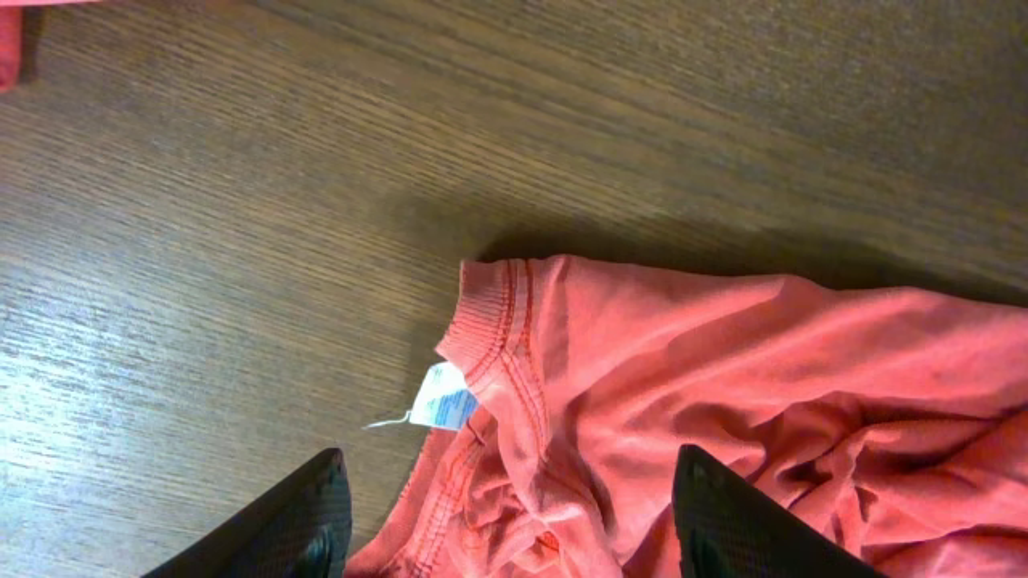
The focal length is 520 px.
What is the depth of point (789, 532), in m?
0.06
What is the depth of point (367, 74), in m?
0.17
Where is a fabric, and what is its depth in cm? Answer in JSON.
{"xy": [847, 392], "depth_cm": 19.7}
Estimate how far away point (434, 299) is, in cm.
19.1
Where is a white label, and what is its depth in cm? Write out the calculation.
Location: (444, 402)
Edge pixels: (421, 388), (473, 410)
Size in the image = √((473 − 421)² + (410 − 388)²) = 56 px
Actual size ≈ 2.2 cm
Distance from the camera = focal length × actual size / size in the image = 520 × 2.2 / 56 = 20.4 cm
